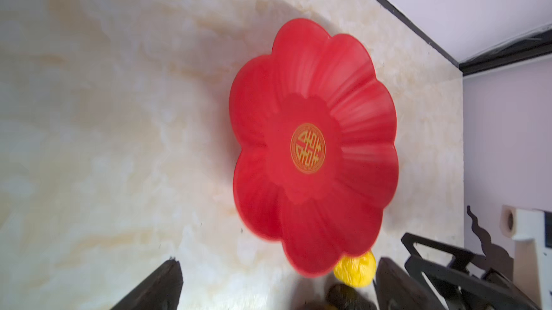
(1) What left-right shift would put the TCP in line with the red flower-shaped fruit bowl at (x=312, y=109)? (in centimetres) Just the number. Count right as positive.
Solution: +4.8
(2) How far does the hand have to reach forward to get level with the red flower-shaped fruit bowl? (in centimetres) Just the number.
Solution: 21.3
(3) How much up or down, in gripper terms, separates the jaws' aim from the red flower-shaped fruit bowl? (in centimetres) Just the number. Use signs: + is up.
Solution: +0.9
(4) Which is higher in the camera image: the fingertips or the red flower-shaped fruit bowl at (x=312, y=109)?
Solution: the red flower-shaped fruit bowl at (x=312, y=109)
